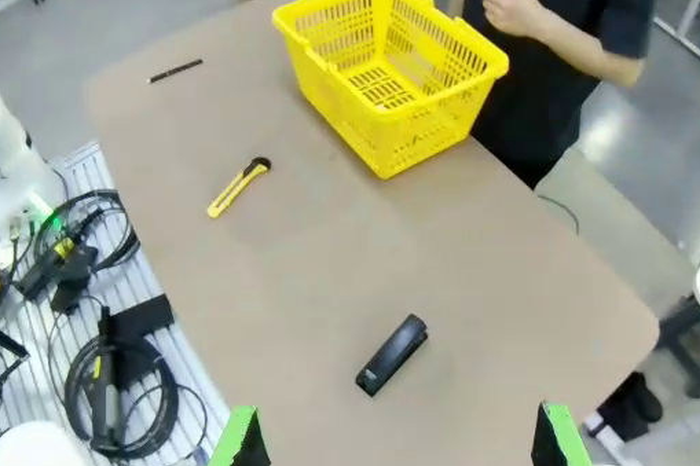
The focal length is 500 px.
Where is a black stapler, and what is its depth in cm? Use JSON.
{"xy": [392, 355], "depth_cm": 62.9}
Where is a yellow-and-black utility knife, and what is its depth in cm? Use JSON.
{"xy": [239, 187], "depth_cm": 80.2}
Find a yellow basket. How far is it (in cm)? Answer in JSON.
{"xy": [387, 68], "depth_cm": 96.8}
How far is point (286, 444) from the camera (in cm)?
61.1
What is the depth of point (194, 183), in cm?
81.4
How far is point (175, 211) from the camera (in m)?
0.785
